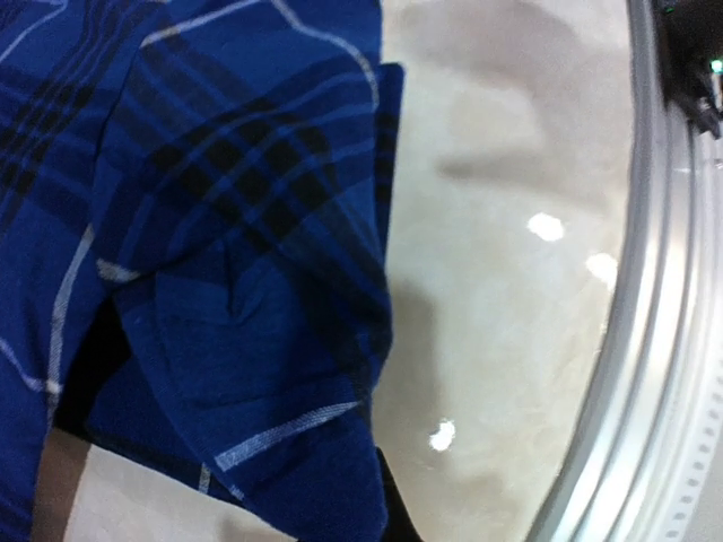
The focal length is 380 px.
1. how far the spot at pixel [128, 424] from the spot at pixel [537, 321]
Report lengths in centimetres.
14.5
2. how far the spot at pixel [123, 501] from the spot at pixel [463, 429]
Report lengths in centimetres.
12.1
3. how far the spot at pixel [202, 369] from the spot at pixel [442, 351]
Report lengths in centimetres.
8.2
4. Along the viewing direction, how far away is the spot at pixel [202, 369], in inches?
2.7
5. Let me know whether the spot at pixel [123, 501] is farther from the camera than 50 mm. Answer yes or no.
yes
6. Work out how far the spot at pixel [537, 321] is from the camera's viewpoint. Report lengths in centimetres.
13.5
